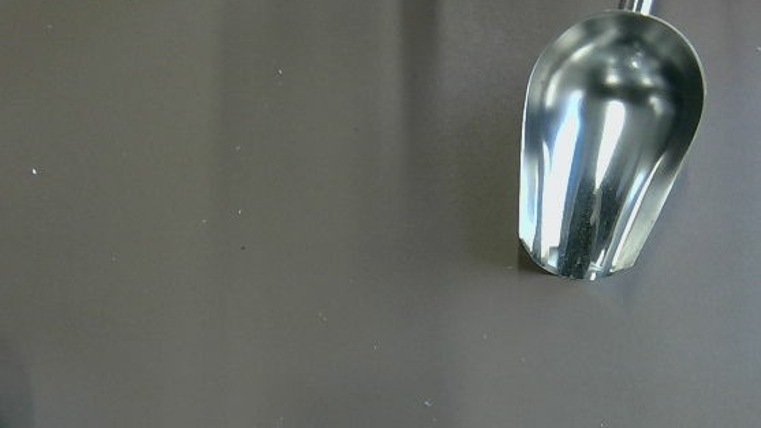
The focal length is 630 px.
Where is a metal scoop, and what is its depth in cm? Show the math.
Position in the image: (615, 99)
Opposite edges: (524, 110), (693, 134)
Size in the image = sqrt((693 - 524)^2 + (134 - 110)^2) = 171 px
Real size: about 9.5 cm
Distance from the camera = focal length * real size / size in the image = 630 * 9.5 / 171 = 35.0 cm
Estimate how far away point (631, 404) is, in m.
0.367
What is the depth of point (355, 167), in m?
0.398
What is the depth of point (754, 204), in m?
0.373
